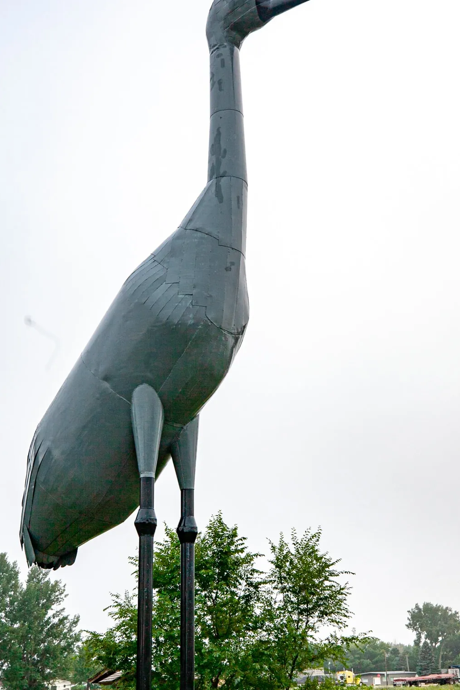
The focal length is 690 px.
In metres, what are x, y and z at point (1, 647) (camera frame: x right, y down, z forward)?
(-18.82, 24.84, 55.60)

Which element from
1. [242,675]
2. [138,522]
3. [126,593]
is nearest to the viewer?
[138,522]

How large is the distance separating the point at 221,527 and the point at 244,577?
49.1 inches

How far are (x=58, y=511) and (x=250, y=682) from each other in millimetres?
8337

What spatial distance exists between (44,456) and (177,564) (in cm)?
817

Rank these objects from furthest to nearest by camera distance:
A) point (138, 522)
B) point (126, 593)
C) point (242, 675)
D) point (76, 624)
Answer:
1. point (76, 624)
2. point (126, 593)
3. point (242, 675)
4. point (138, 522)

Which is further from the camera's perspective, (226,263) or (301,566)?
(301,566)

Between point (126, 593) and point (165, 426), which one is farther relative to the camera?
point (126, 593)

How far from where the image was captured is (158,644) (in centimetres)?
1419

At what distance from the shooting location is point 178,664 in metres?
14.1

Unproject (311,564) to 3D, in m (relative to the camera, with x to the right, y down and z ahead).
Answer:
(1.86, 4.99, 15.37)

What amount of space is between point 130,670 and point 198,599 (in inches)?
81.8

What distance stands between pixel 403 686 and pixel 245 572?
40.4 meters

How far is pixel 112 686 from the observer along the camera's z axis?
629 inches

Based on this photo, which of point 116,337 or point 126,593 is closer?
point 116,337

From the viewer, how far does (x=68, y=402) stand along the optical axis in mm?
7948

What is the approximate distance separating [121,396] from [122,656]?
963 centimetres

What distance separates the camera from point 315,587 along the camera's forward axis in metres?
15.2

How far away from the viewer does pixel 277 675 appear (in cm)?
1415

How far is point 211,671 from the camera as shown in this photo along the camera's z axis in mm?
13690

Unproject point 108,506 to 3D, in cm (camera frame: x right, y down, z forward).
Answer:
(-141, 186, 792)

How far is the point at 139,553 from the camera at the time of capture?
23.8 feet

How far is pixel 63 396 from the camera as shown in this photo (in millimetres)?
8154
